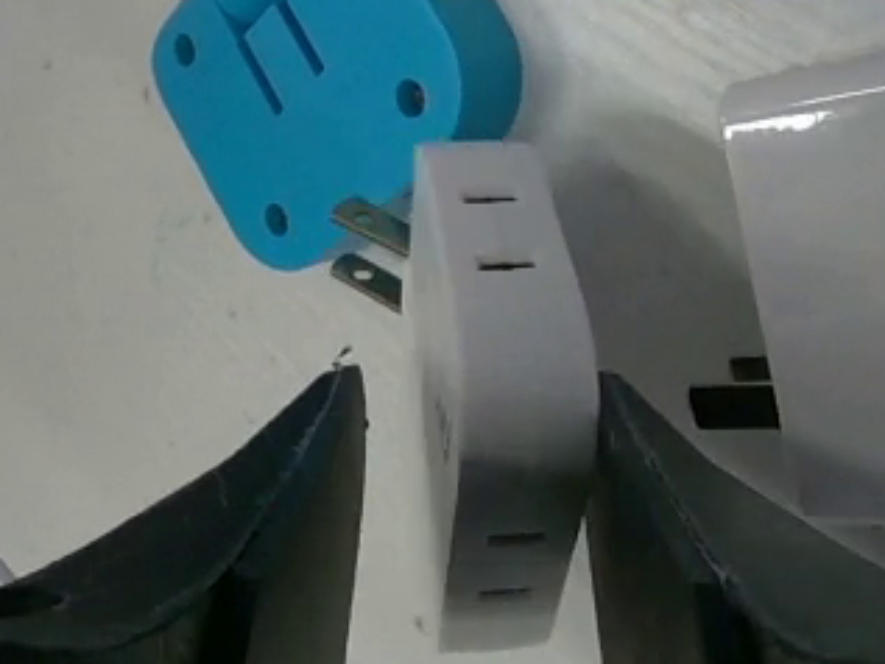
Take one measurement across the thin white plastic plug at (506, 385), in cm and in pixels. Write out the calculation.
Physical size ≈ 6.7 cm
Edge pixels: (482, 143), (532, 643)
Apparent size = √((532 - 482)² + (643 - 143)²) = 502 px
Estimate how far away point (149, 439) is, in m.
0.265
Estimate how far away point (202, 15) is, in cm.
19.4
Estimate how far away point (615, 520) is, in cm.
11.4
